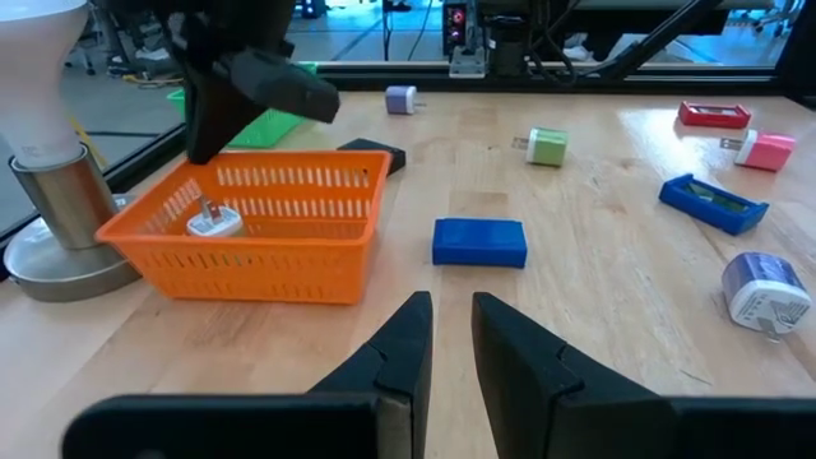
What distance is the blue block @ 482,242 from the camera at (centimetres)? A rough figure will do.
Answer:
27 cm, roughly.
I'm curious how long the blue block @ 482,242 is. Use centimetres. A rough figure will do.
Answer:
Probably 6 cm.
